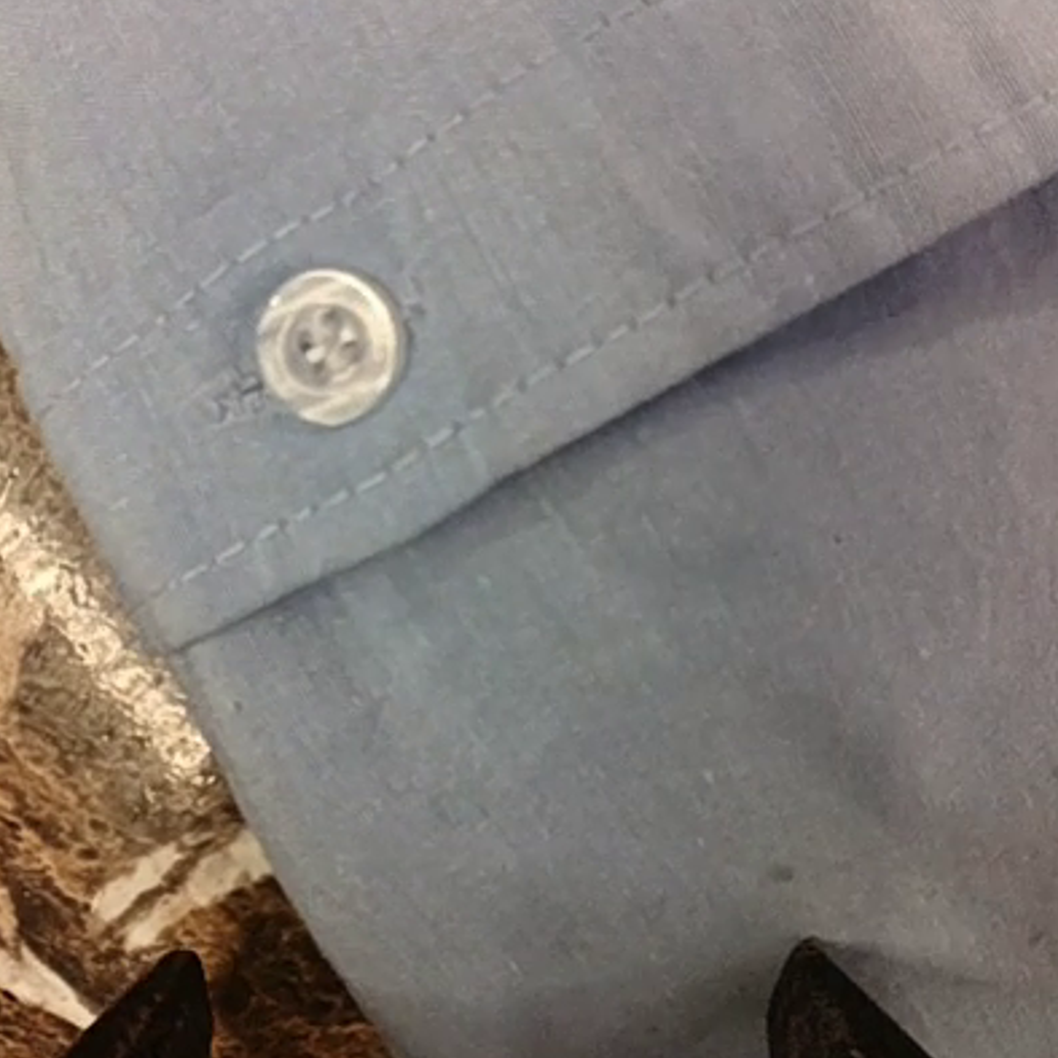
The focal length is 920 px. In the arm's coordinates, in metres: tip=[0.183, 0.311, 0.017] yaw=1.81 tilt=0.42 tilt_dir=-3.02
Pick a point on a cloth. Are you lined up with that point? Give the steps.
Cloth: pixel (839, 543)
Going straight down, the gripper lands at: (491, 1000)
Offset right in the picture: about 0.033 m
Offset up in the picture: about 0.051 m
Picture right, in the arm's axes = (cos(yaw), sin(yaw)) = (cos(1.81), sin(1.81)) = (-0.237, 0.972)
Picture up, in the arm's axes = (-sin(yaw), cos(yaw)) = (-0.972, -0.237)
Move = offset right * picture right + offset up * picture up = 0.033 * (-0.237, 0.972) + 0.051 * (-0.972, -0.237) = (-0.057, 0.020) m
Target = tip + move = (0.183, 0.311) + (-0.057, 0.020) = (0.126, 0.331) m
Distance to move = sqrt((-0.057)^2 + 0.020^2) = 0.060 m
Lined up (within 0.02 m)? 0.060 >= 0.02, so no
